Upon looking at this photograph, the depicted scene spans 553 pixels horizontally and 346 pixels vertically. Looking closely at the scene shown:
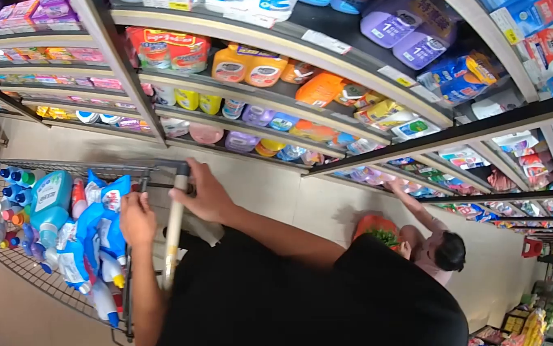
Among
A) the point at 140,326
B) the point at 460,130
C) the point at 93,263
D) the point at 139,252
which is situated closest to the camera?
the point at 140,326

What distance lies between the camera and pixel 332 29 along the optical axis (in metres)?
0.472

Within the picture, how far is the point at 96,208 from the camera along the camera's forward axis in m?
0.531

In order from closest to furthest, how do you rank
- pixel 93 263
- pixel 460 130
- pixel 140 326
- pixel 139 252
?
pixel 140 326 < pixel 139 252 < pixel 93 263 < pixel 460 130

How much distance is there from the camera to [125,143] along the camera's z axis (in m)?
1.345

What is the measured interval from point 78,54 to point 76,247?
56.7 centimetres

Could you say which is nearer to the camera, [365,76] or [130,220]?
[130,220]

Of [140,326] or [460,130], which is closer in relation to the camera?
[140,326]

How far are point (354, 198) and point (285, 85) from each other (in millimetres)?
1347

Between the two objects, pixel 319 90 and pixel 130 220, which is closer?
pixel 130 220

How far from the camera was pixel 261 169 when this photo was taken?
61.88 inches

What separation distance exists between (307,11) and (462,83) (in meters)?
0.407

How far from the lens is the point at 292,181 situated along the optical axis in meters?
1.607

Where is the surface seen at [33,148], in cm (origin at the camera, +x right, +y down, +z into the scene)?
(-168.7, -19.1, 113.9)

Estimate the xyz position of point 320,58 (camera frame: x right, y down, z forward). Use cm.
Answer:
(9.3, -22.7, 46.2)

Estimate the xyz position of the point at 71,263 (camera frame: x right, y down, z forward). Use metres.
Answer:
(-0.529, 0.242, 0.467)

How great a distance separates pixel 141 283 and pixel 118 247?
10.44 inches

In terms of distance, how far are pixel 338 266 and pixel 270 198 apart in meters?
1.246

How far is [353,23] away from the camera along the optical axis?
1.650ft

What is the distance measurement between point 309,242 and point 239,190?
4.028ft

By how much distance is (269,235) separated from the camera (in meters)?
0.475

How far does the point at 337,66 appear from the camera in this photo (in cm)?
48.7

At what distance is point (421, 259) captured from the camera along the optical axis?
1.345 meters
